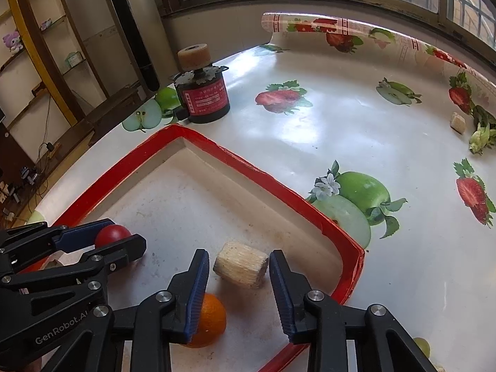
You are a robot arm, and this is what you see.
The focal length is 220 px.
1. A gripper starting at the camera moves straight at a fixed speed. Which of the beige cylinder at 195,56 or the beige chunk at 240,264 takes less time to reach?
the beige chunk
2. If a lamp at the camera lit two equally pale objects, which would get less light, the beige cylinder at 195,56 or the beige chunk?
the beige cylinder
